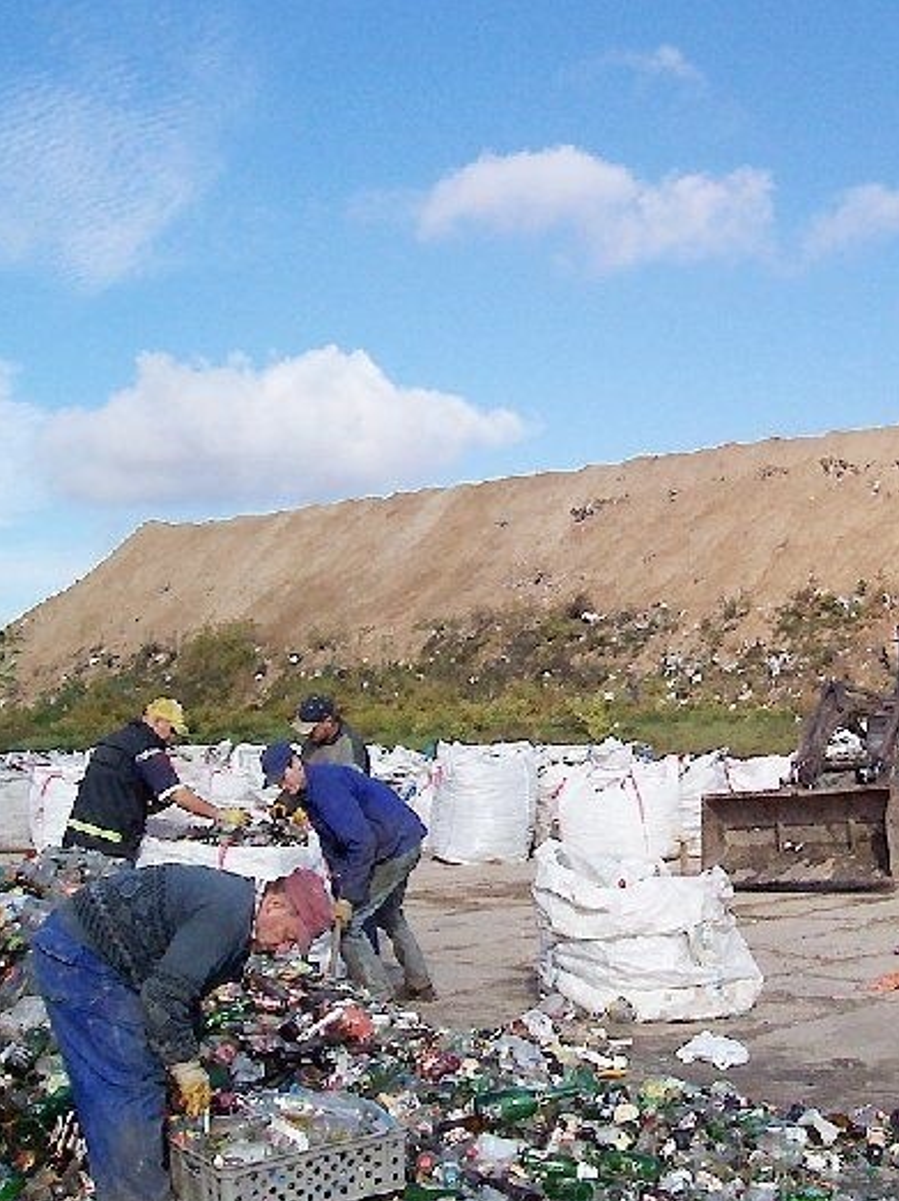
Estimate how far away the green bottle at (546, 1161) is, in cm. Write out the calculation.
Opposite edges: (520, 1161), (578, 1166)
True span ≈ 18.8 cm
Span in the image = √((578 − 520)² + (1166 − 1161)²) = 58 px
Focal length ≈ 1720 px
Distance from the camera = focal length × true span / span in the image = 1720 × 18.8 / 58 = 557.5 cm
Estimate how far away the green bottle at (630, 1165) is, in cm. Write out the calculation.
Opposite edges: (597, 1160), (662, 1170)
True span ≈ 21.0 cm
Span in the image = √((662 − 597)² + (1170 − 1160)²) = 66 px
Distance from the camera = focal length × true span / span in the image = 1720 × 21.0 / 66 = 547.3 cm
